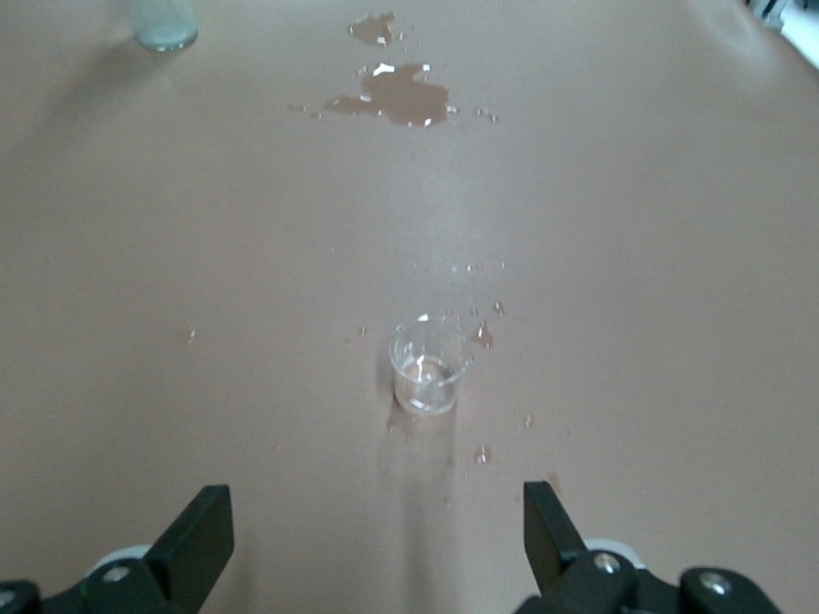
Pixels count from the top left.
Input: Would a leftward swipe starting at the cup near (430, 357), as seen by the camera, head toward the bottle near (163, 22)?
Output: yes
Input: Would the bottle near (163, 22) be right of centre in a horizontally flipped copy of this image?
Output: yes
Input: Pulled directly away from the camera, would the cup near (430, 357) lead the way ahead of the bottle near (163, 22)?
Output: no
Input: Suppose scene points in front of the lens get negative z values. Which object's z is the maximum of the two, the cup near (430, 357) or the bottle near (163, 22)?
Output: the cup
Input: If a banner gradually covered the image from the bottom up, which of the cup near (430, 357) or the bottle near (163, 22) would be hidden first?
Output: the cup
